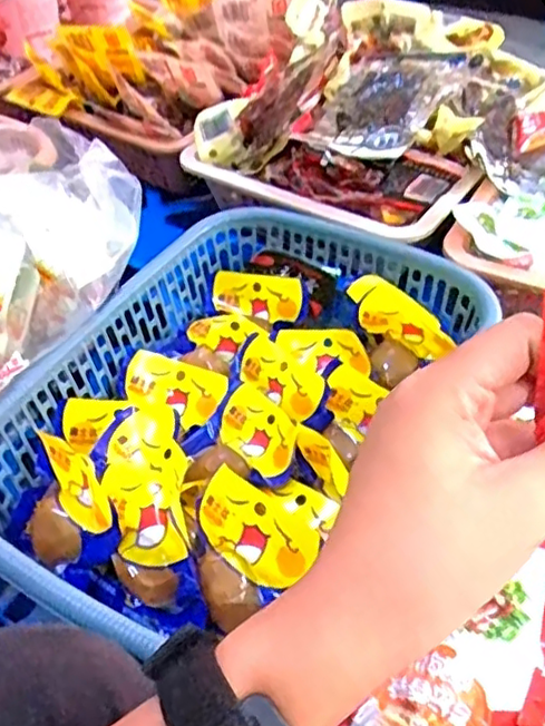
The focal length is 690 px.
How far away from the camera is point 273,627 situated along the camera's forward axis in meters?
0.204

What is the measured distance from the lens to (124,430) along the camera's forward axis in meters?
0.436

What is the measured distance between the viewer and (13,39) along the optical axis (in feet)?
2.714

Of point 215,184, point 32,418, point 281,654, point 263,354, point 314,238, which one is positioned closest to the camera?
point 281,654

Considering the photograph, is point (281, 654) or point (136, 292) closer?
point (281, 654)

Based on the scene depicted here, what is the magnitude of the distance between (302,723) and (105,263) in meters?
0.403

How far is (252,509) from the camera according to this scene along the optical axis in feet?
1.228

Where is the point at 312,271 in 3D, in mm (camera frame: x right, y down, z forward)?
(33, -75, 567)

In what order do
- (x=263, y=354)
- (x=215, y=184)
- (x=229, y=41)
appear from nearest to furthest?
(x=263, y=354)
(x=215, y=184)
(x=229, y=41)

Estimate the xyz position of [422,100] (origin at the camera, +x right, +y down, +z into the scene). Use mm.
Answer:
(130, -226, 602)

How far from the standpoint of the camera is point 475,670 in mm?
281

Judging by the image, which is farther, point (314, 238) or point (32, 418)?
point (314, 238)

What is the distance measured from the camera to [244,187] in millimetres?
656

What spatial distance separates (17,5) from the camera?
2.675ft

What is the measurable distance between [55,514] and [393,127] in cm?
40.9

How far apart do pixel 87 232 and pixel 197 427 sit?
173 millimetres

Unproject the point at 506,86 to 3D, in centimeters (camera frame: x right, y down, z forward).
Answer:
(23.1, -27.4, 69.0)

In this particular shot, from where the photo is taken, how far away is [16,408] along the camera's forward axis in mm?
429

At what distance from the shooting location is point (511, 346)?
215 millimetres

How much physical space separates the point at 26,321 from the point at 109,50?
1.360 feet

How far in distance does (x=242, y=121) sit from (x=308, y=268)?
0.172 meters

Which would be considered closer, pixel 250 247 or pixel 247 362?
pixel 247 362

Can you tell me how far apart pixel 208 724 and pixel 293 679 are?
0.026 meters
